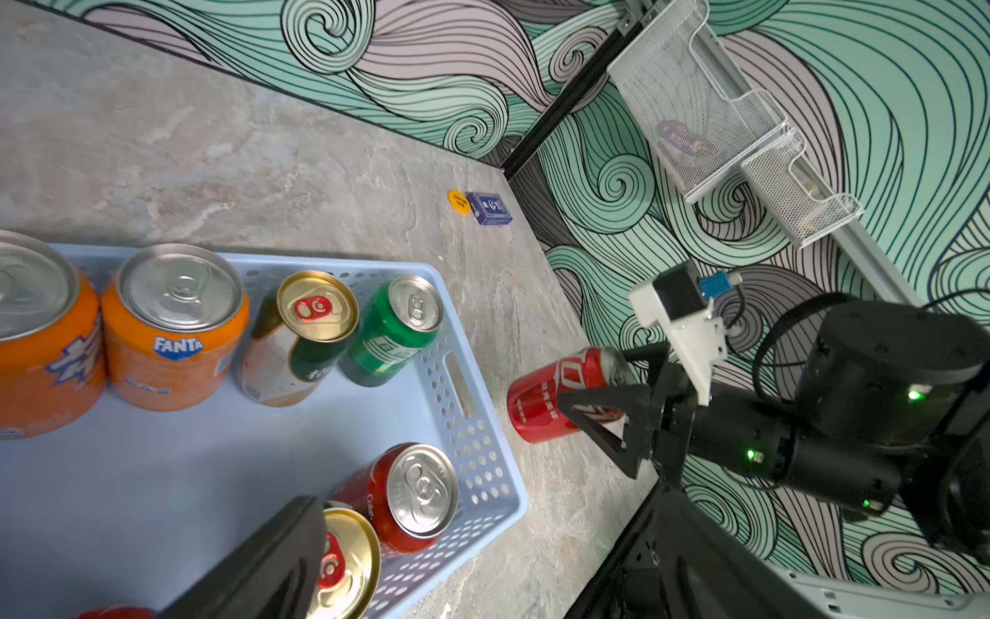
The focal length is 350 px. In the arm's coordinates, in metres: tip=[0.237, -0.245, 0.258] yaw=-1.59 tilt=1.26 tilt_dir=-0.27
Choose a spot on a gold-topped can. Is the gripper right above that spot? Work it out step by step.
Gold-topped can: at (343, 562)
Spot straight below the gripper: (273, 585)
Error right in the picture ≈ 0.008 m
Error up in the picture ≈ 0.003 m
Picture right, in the arm's axes = (cos(yaw), sin(yaw)) = (cos(-1.59), sin(-1.59)) = (-0.019, -1.000)
Picture up, in the arm's axes = (-sin(yaw), cos(yaw)) = (1.000, -0.019)
Move = error right × picture right + error up × picture up = 0.008 × (-0.019, -1.000) + 0.003 × (1.000, -0.019) = (0.003, -0.008) m
New position = tip + move = (0.237, -0.245) + (0.003, -0.008) = (0.240, -0.253) m
Distance to move = √(0.003² + (-0.008)²) = 0.009 m
Lined up (within 0.02 m)? 0.009 < 0.02, so yes
